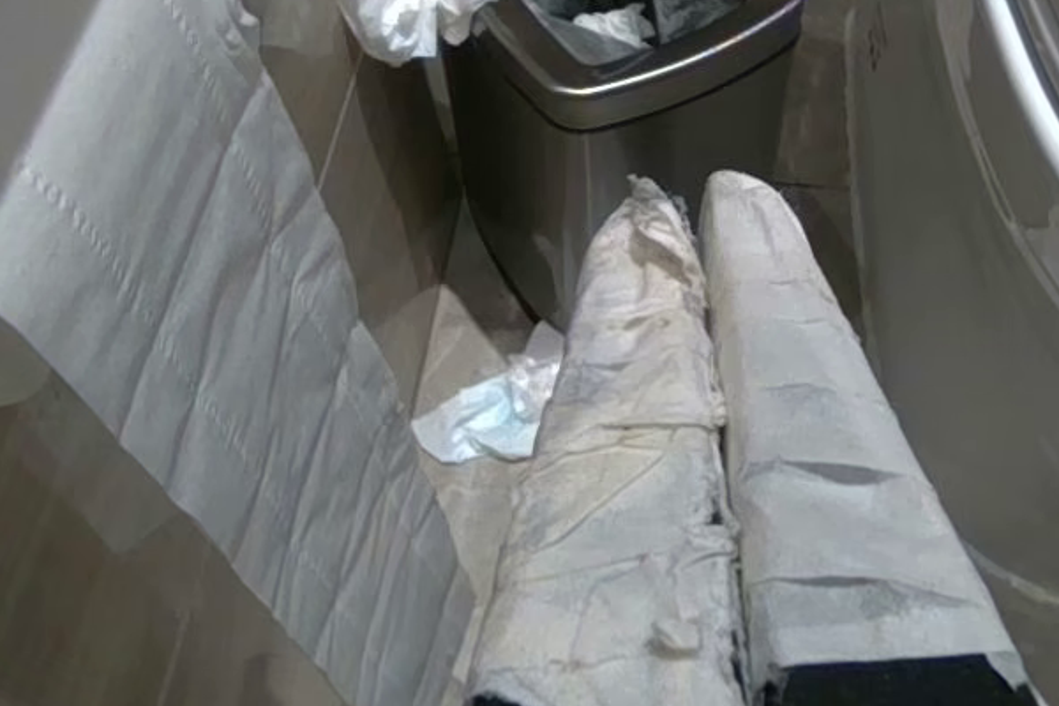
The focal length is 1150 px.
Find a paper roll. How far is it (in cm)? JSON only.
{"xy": [13, 135], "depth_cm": 18.5}
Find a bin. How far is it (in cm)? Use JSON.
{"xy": [586, 108], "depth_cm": 60.4}
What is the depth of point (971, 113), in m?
0.48
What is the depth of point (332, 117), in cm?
59.6
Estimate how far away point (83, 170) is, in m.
0.20
